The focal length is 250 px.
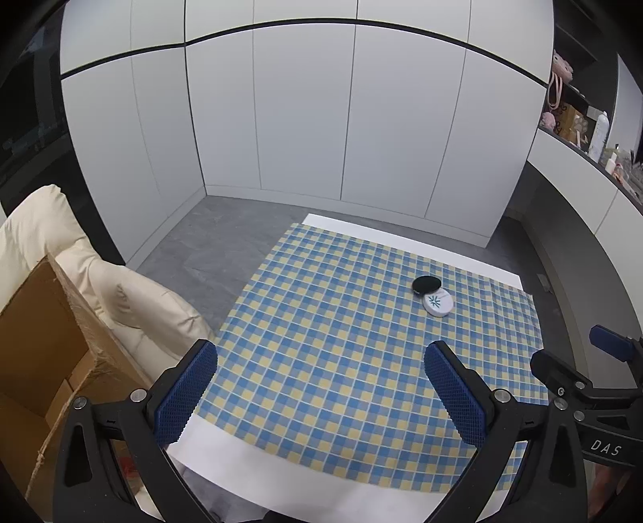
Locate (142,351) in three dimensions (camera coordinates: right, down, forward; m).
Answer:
(-0.331, 0.149, 0.355)

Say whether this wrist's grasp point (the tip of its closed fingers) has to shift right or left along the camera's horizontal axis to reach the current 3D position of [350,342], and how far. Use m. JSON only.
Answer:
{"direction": "right", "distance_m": 0.045}

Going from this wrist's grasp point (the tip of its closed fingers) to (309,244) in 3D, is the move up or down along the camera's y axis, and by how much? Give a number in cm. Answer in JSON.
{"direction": "up", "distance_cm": 8.8}

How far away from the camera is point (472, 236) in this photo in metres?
1.219

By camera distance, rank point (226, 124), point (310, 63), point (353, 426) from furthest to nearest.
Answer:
1. point (226, 124)
2. point (310, 63)
3. point (353, 426)

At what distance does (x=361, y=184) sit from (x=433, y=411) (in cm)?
112.7

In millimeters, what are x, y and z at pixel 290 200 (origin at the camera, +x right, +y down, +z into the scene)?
(-167, -412, 1376)

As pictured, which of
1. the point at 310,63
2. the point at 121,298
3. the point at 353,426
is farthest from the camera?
the point at 310,63

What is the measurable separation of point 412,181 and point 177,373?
1.248 m

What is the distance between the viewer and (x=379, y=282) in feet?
1.411

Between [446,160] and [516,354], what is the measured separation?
966 mm

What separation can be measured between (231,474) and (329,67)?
4.199ft

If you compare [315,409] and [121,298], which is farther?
[121,298]

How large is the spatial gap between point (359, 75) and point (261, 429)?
118.9cm

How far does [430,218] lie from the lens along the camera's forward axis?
122.6 centimetres

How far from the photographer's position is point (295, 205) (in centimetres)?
139.8

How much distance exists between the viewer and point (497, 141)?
79.8 centimetres

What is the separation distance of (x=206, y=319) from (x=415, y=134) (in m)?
1.188

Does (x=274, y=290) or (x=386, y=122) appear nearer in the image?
(x=274, y=290)

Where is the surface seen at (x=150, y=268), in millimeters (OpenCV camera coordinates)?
(-858, -13, 1036)

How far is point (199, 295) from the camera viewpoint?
0.949m

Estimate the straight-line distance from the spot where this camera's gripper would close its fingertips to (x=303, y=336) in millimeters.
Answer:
232

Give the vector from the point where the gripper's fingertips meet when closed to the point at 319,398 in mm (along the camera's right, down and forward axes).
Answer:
(0, 130, 160)

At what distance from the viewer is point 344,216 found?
53.03 inches

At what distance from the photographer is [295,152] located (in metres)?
1.150

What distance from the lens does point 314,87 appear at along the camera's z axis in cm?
88.2

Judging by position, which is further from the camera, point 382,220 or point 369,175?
point 382,220
